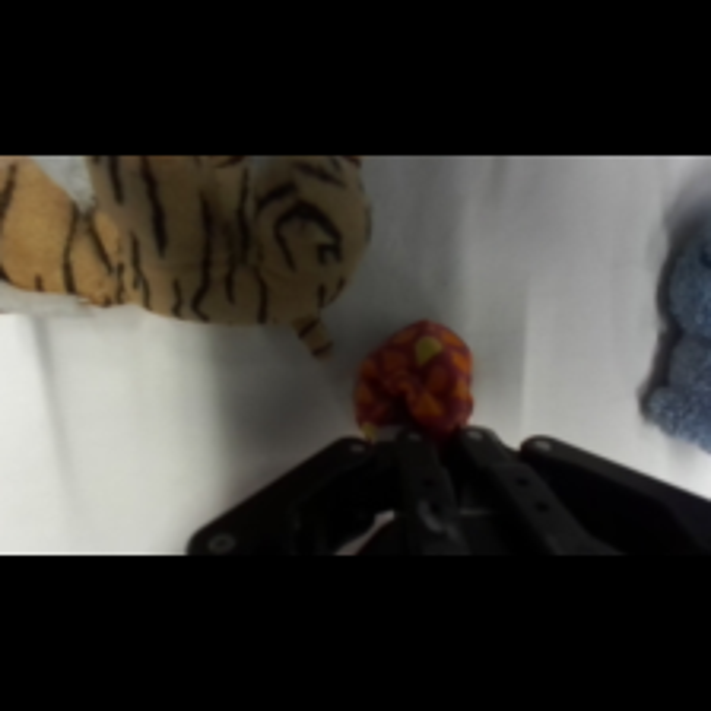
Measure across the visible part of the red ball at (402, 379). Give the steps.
True span ≈ 4.3 cm
Endpoints: (357, 379), (471, 379)
Span in the image = 471 - 357 = 114 px
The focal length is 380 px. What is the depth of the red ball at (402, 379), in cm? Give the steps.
Distance = focal length * true span / span in the image = 380 * 4.3 / 114 = 14.3 cm
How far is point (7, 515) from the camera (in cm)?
16.9
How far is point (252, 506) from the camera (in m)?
0.089
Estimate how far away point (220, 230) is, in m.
0.110
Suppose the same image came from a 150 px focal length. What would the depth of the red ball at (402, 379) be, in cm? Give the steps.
Distance = focal length * true span / span in the image = 150 * 4.3 / 114 = 5.7 cm
